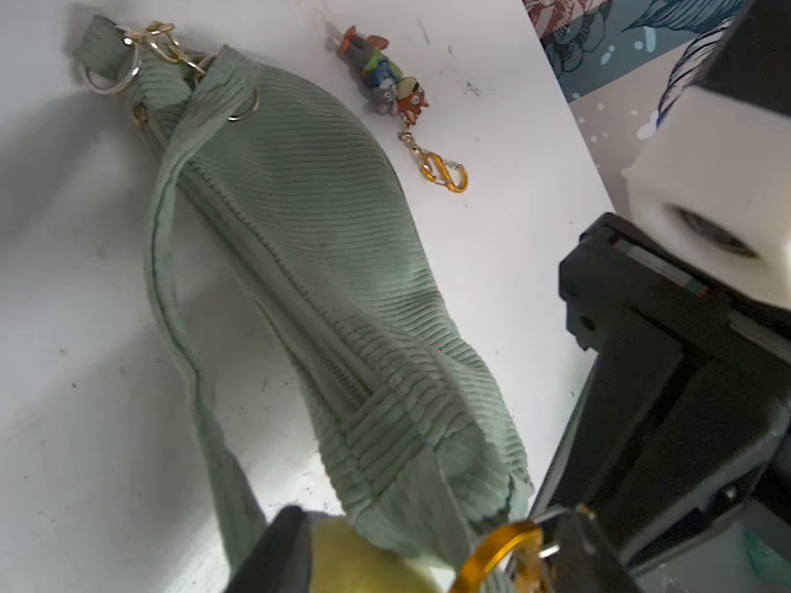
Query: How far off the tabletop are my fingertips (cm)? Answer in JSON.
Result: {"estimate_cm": 18.9}
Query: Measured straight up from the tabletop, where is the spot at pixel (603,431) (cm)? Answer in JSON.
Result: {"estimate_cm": 18.9}
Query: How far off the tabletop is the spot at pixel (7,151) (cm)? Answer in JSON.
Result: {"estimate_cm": 0.0}
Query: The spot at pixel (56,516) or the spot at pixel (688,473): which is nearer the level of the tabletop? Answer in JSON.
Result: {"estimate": "spot at pixel (56,516)"}
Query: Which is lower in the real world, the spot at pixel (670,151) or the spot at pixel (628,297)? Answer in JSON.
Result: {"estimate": "spot at pixel (628,297)"}
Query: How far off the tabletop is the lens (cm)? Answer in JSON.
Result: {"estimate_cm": 26.2}
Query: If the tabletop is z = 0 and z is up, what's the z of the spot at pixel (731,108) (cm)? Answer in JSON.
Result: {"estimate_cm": 24.5}
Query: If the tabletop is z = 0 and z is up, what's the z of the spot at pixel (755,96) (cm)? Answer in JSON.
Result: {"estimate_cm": 24.9}
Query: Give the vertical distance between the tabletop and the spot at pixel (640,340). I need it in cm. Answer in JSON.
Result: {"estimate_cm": 20.0}
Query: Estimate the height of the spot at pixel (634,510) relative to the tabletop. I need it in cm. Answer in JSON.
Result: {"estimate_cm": 19.5}
